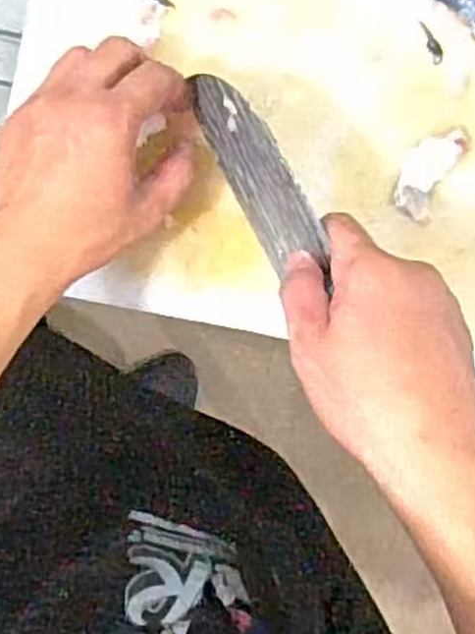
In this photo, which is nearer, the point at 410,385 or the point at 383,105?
the point at 410,385

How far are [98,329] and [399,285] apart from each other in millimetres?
958

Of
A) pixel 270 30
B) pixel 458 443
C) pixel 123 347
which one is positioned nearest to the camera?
pixel 458 443

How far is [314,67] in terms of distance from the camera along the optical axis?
487mm

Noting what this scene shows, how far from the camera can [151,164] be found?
1.370 ft

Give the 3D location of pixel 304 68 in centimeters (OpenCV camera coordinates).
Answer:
(4.3, -15.6, 48.6)

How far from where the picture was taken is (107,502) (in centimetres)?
55.0

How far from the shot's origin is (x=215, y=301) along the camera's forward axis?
1.590ft

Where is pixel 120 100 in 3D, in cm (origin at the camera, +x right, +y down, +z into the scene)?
(-5.8, -10.7, 37.8)

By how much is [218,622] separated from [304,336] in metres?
0.173

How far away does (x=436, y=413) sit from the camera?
0.351 m

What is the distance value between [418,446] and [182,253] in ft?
0.646

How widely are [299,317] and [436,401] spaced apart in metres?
0.074

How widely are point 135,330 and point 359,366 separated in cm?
95.9

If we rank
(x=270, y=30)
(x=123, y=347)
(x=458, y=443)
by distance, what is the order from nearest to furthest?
(x=458, y=443) < (x=270, y=30) < (x=123, y=347)

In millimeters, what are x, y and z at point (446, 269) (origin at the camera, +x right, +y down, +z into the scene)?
(134, -31, 511)

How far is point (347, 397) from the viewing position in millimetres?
357

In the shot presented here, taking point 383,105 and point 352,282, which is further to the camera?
point 383,105

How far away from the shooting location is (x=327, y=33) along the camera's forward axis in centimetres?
48.6

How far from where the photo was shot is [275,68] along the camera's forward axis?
47.8 centimetres

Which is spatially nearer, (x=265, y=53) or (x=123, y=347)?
(x=265, y=53)

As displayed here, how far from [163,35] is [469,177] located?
0.212 metres

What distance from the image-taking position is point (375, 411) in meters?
0.352
